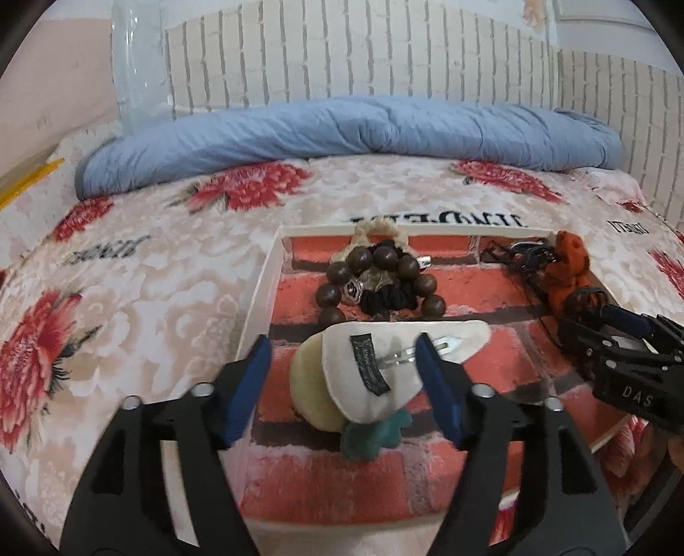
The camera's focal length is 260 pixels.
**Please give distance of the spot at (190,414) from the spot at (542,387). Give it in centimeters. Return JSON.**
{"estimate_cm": 20.6}

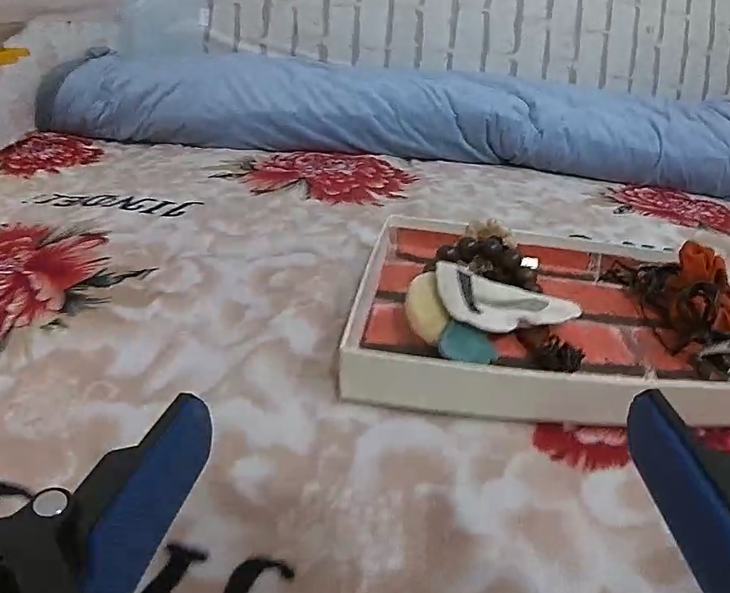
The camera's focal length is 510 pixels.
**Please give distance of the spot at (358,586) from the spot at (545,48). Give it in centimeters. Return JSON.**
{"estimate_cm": 127.0}

